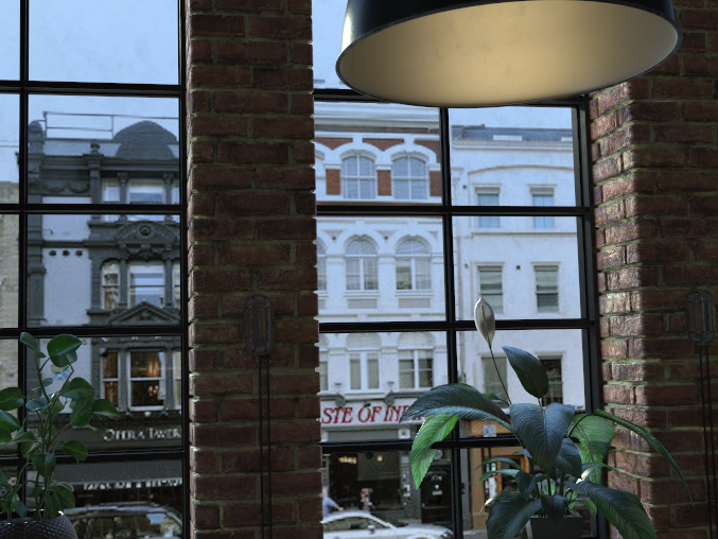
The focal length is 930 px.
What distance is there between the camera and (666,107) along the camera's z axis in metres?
2.67

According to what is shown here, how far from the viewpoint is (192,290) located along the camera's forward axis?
2349 mm

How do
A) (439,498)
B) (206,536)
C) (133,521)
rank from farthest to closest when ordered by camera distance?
(439,498) → (133,521) → (206,536)

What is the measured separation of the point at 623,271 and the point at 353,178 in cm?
81

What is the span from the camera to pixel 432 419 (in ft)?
8.52

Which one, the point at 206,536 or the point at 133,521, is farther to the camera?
the point at 133,521

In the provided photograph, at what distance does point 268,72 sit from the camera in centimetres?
242

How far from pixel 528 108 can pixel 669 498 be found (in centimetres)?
120

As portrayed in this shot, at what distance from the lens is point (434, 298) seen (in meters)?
2.76

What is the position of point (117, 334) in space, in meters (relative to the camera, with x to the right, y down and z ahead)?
(-0.66, 0.18, 2.52)

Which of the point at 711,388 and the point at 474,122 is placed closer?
the point at 711,388

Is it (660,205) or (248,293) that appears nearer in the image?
(248,293)

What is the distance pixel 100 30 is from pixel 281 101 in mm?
620

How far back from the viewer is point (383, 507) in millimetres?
2670

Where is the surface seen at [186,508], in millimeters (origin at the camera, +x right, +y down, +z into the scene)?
(-466, 647, 2501)

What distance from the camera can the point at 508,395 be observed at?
279 centimetres

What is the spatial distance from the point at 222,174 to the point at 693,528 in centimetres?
158

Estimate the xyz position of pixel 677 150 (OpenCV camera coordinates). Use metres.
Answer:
(0.88, -0.33, 2.66)

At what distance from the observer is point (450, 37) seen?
68.2 inches

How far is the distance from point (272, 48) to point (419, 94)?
826 millimetres

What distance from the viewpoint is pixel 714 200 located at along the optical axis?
8.76ft

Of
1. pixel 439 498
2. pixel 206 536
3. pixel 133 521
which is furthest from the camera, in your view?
pixel 439 498

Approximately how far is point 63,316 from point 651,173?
5.48ft
